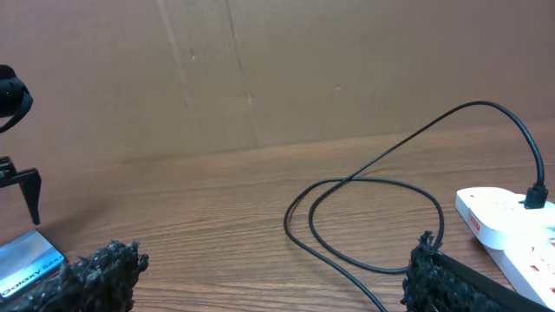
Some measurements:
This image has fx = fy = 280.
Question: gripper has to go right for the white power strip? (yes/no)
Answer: Yes

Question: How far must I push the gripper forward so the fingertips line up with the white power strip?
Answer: 13.0 cm

